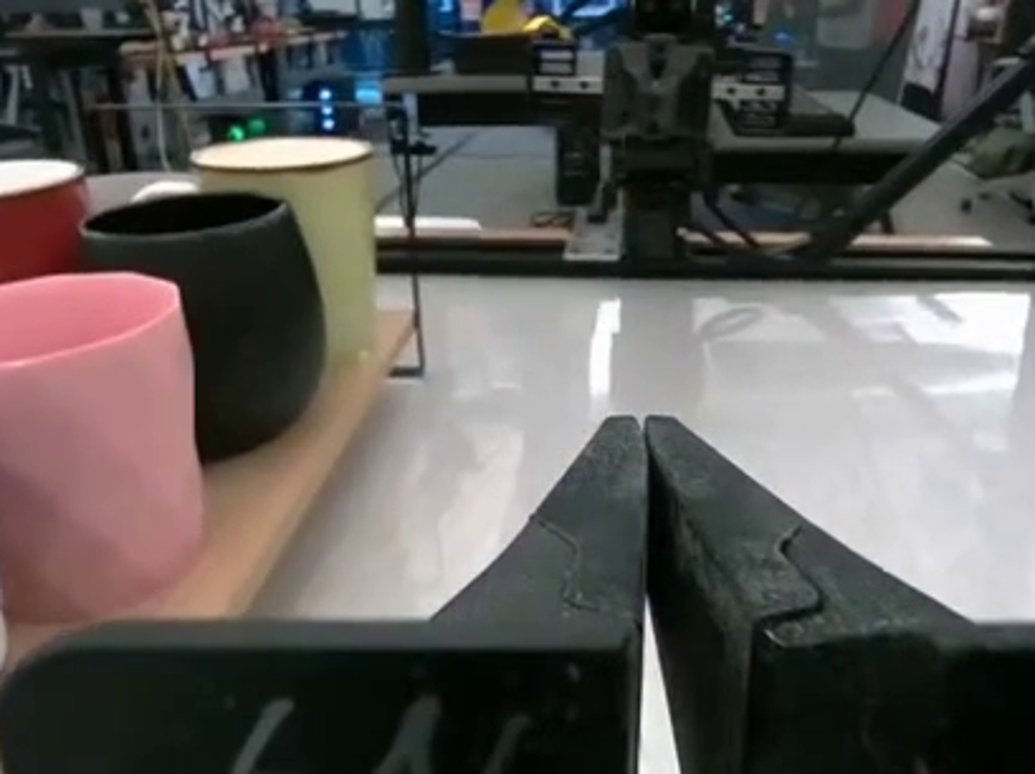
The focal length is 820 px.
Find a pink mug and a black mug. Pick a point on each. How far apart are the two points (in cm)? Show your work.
Pink mug: at (61, 355), depth ≈ 24.4 cm
Black mug: at (213, 241), depth ≈ 33.7 cm
Gap in the image plane ≈ 4.4 cm
Depth gap = 33.7 - 24.4 = 9.3 cm
Total distance = sqrt(gap in the image plane^2 + depth gap^2) = sqrt(4.4^2 + 9.3^2) = 10.3 cm
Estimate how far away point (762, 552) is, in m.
0.07
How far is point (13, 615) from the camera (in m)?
0.27
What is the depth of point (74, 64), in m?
3.67
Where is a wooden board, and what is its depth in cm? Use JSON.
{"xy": [264, 484], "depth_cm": 35.5}
